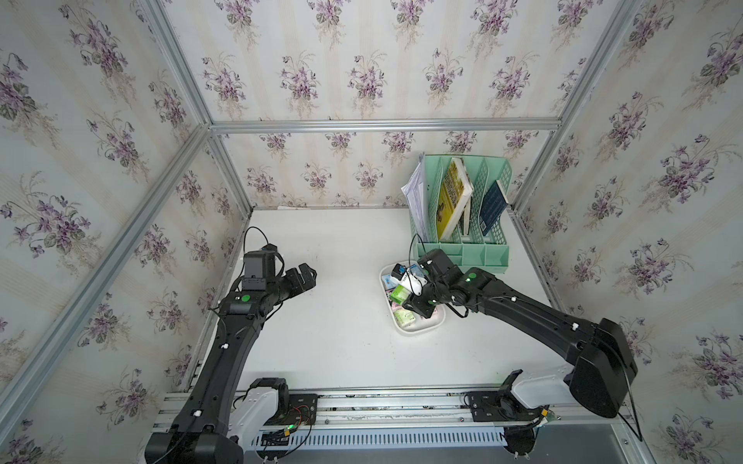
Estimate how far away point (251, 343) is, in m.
0.510
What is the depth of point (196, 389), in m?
0.421
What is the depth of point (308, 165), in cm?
111.7
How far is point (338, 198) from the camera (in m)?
1.233
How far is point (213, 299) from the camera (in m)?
1.011
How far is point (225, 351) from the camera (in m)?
0.461
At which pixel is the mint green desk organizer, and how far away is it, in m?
(469, 241), 1.122 m
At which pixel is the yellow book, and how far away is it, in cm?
(456, 188), 96.1 cm
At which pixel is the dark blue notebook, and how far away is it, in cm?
(494, 203), 106.1 cm
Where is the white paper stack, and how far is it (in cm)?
(414, 189), 87.9 cm
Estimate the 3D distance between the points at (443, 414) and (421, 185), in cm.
65.4
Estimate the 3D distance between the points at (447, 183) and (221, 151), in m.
0.828
